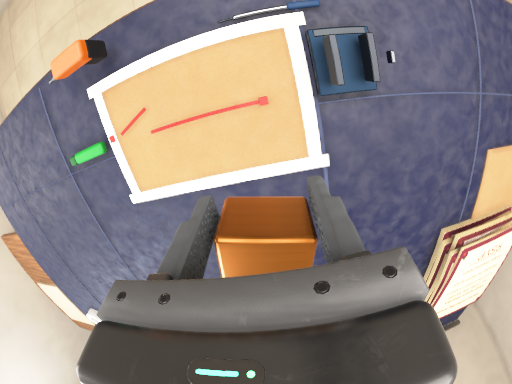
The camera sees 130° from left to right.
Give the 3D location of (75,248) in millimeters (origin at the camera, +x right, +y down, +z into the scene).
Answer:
(-782, 245, 738)

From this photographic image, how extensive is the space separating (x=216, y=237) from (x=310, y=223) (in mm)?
56

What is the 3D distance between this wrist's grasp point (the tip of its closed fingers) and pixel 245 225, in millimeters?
29

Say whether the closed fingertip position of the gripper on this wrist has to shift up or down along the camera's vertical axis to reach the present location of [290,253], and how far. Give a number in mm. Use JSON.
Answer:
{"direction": "down", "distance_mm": 31}

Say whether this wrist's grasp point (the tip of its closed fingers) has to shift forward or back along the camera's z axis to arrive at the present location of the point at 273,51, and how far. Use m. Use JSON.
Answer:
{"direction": "forward", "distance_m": 0.236}

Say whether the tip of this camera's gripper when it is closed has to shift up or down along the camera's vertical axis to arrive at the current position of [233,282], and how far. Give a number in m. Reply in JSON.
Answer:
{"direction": "down", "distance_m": 0.024}

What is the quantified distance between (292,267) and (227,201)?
6.3 centimetres

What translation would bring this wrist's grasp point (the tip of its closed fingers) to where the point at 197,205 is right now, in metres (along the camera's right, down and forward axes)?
(-0.042, 0.005, -0.010)

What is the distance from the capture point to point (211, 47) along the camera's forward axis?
0.389 meters

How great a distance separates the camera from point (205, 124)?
473mm

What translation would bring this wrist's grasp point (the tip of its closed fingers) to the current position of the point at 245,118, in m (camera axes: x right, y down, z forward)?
(-0.026, -0.161, 0.309)

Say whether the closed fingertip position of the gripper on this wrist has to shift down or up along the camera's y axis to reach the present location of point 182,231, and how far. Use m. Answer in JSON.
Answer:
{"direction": "down", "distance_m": 0.018}

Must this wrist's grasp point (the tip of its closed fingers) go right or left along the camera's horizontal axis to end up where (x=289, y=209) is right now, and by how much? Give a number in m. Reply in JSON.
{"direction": "right", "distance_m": 0.018}

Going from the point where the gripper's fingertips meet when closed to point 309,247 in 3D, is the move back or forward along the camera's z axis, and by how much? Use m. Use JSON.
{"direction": "back", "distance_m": 0.032}

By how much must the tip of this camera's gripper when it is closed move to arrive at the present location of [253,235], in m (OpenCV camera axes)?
(-0.005, 0.020, -0.031)

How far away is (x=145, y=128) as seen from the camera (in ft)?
1.570

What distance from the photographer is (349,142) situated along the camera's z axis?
0.485 m

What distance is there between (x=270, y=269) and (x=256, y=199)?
0.049 meters

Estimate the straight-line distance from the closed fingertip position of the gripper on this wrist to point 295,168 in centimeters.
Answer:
37.4

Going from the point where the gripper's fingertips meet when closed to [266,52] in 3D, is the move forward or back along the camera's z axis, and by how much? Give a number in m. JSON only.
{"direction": "forward", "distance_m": 0.237}
